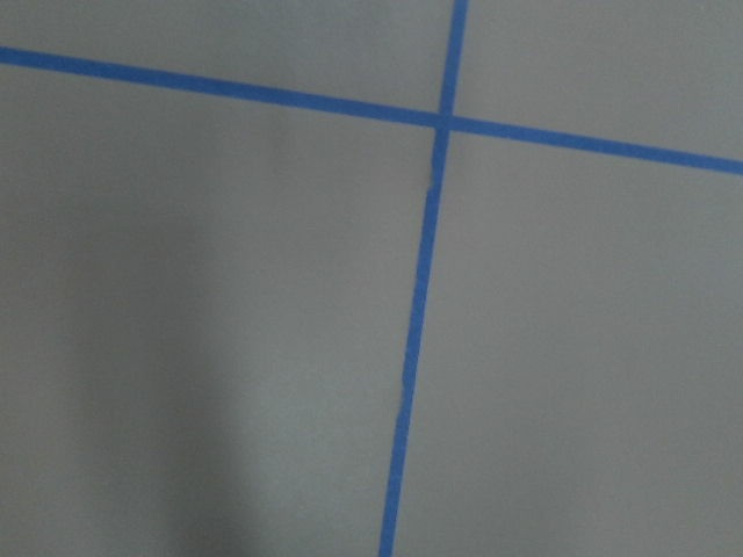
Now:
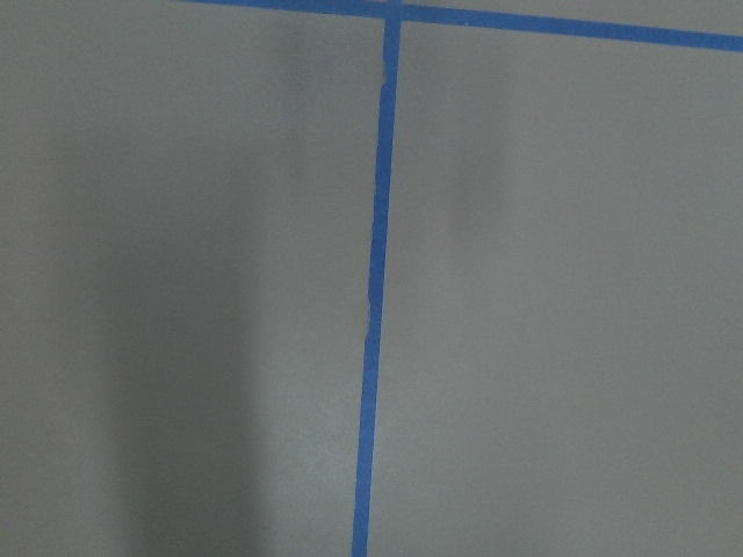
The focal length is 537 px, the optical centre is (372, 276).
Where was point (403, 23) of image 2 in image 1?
[452, 133]
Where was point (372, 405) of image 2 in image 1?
[399, 477]
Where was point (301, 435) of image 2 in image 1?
[332, 504]
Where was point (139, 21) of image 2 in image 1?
[208, 113]
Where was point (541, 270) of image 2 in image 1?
[558, 361]
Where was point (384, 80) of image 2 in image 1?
[431, 183]
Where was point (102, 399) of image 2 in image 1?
[148, 466]
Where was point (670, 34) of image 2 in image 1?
[684, 156]
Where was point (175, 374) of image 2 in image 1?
[219, 444]
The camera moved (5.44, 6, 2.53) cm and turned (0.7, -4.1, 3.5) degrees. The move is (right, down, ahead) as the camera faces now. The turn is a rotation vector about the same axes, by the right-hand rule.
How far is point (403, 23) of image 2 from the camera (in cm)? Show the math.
Match in image 1: (452, 133)
Lens distortion: small
With the camera's turn undone = (452, 133) rotated by (-0.7, 4.1, -3.5) degrees = (483, 132)
Shift in y = 132 − 23 = 109 px
Pixels from centre = 132 − 276 = -144 px
Depth = (focal length × move down − pixels from centre × move ahead) / shift = (537 × 6 − (-144) × 2.53) / 109 = (3222 − (-364.32)) / 109 = 3586.32 / 109 = 32.9 cm
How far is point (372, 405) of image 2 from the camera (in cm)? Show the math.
Match in image 1: (399, 477)
Lens distortion: small
With the camera's turn undone = (399, 477) rotated by (-0.7, 4.1, -3.5) degrees = (451, 483)
Shift in x = 451 − 372 = 79 px
Pixels from centre = 451 − 372 = 79 px
Depth = (focal length × move right − pixels from centre × move ahead) / shift = (537 × 5.44 − 79 × 2.53) / 79 = (2921.28 − 199.87) / 79 = 2721.41 / 79 = 34.4 cm
